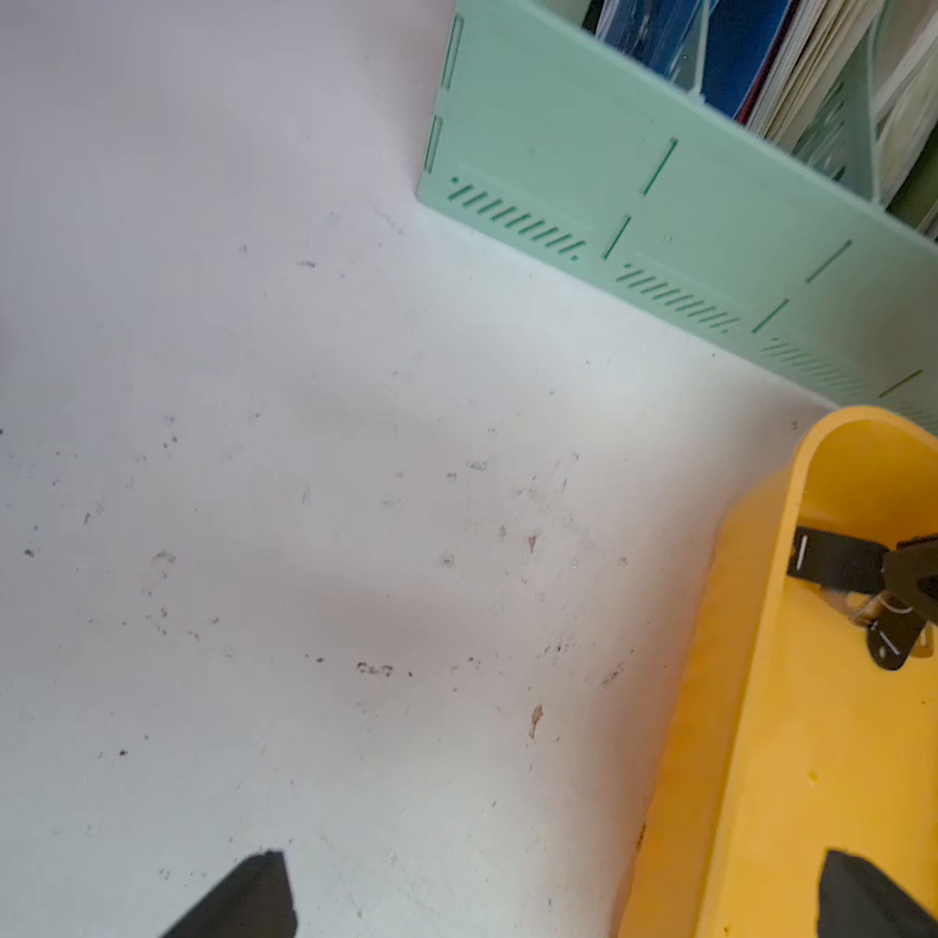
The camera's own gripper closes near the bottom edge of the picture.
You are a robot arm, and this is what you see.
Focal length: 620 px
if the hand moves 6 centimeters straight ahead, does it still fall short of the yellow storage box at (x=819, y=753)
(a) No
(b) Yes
(b) Yes
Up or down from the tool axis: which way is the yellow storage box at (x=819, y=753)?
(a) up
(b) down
(b) down
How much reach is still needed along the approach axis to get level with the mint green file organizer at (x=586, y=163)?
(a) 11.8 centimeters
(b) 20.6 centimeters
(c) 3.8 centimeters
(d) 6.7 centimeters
(b) 20.6 centimeters
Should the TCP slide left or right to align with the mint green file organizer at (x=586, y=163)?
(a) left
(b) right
(b) right
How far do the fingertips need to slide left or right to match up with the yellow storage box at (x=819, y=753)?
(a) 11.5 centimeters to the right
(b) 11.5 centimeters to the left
(a) 11.5 centimeters to the right
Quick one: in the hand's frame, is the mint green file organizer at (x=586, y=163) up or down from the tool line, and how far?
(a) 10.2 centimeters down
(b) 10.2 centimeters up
(b) 10.2 centimeters up
